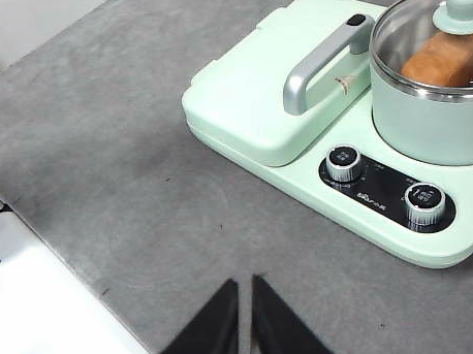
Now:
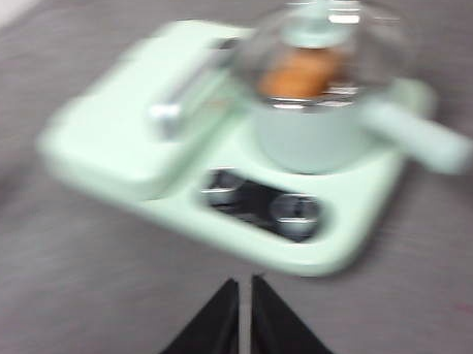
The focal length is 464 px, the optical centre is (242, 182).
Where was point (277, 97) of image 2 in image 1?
[415, 83]
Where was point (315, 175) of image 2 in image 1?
[440, 166]
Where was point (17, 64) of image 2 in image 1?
[145, 22]
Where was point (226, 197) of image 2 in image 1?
[344, 176]
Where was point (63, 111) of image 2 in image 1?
[186, 72]
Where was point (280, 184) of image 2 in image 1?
[400, 169]
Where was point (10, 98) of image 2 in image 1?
[138, 54]
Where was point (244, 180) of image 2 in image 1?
[363, 160]
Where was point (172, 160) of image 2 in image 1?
[295, 133]
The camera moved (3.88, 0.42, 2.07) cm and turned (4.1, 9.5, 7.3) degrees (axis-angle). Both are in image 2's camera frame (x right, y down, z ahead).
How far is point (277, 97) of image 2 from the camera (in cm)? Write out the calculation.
Match in image 1: (415, 83)
Lens distortion: small
With the camera's turn undone = (415, 83) rotated by (-4.1, -9.5, -7.3) degrees = (319, 106)
Disparity in x = 319 − 277 = 42 px
Pixels from centre = 319 − 242 = 77 px
Depth = (focal length × move right − pixels from centre × move ahead) / disparity = (464 × 3.88 − 77 × 2.07) / 42 = (1800.32 − 159.39) / 42 = 1640.93 / 42 = 39.1 cm
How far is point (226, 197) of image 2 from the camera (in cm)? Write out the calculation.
Match in image 1: (344, 176)
Lens distortion: small
With the camera's turn undone = (344, 176) rotated by (-4.1, -9.5, -7.3) degrees = (266, 201)
Disparity in x = 266 − 226 = 40 px
Pixels from centre = 266 − 242 = 24 px
Depth = (focal length × move right − pixels from centre × move ahead) / disparity = (464 × 3.88 − 24 × 2.07) / 40 = (1800.32 − 49.68) / 40 = 1750.64 / 40 = 43.8 cm
